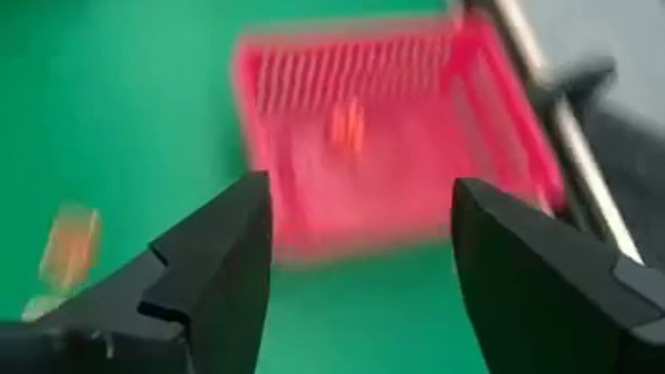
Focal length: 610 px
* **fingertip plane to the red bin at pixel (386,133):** 24.8 centimetres
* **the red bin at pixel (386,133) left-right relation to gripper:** right
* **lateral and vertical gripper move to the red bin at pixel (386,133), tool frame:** 3.7 centimetres to the right, then 9.7 centimetres down
